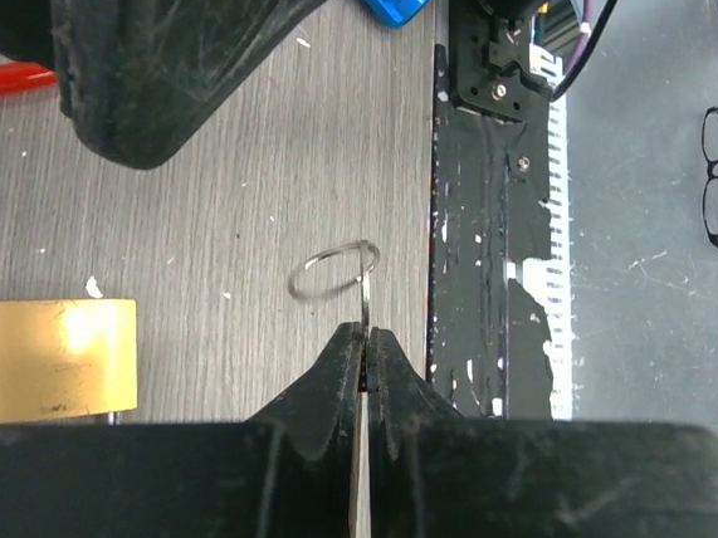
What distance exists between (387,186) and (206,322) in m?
0.140

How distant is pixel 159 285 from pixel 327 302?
92mm

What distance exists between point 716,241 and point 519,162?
0.849 ft

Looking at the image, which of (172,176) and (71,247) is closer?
(71,247)

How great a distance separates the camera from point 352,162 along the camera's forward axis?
1.090 feet

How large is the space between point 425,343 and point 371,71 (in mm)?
177

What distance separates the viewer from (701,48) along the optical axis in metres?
0.548

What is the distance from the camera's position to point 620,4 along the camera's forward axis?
491 mm

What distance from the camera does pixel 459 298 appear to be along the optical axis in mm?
359

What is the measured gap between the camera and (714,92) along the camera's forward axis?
0.549 m

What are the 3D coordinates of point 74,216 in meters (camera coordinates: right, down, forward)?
(-0.133, -0.024, 0.256)

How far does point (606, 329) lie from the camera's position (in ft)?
1.388

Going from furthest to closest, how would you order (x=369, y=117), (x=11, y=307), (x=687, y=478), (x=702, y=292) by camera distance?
(x=702, y=292)
(x=369, y=117)
(x=11, y=307)
(x=687, y=478)

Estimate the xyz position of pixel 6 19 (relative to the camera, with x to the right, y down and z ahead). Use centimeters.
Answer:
(-4.2, -2.9, 6.4)

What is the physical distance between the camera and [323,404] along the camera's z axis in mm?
89

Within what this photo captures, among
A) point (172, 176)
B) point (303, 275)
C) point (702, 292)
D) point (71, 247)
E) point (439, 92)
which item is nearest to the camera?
point (71, 247)

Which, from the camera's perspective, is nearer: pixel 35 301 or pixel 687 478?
pixel 687 478

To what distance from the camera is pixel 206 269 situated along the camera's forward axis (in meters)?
0.282

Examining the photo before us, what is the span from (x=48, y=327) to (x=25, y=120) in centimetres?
9.7

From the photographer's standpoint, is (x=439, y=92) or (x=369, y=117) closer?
(x=369, y=117)

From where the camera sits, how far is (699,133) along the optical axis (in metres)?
0.525

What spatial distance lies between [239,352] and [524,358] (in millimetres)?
202

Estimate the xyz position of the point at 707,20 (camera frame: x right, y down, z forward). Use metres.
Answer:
(0.369, -0.262, 0.561)
